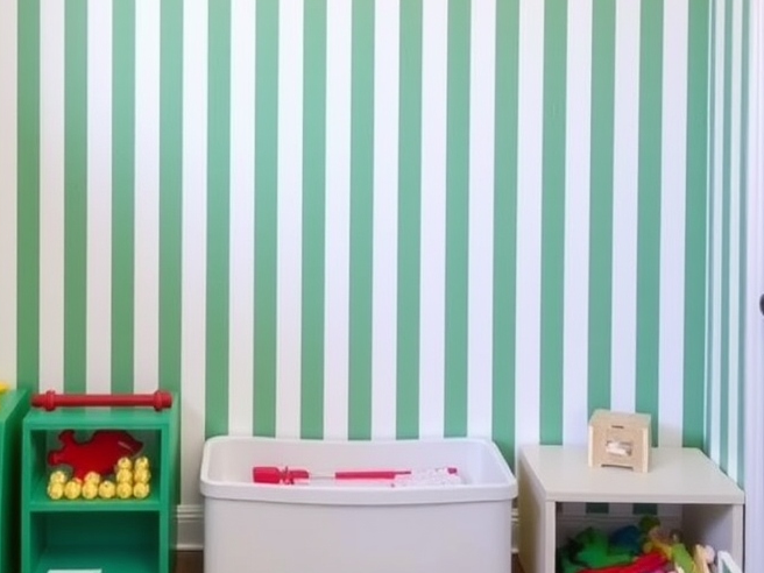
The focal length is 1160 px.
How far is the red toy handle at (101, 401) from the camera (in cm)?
308.2
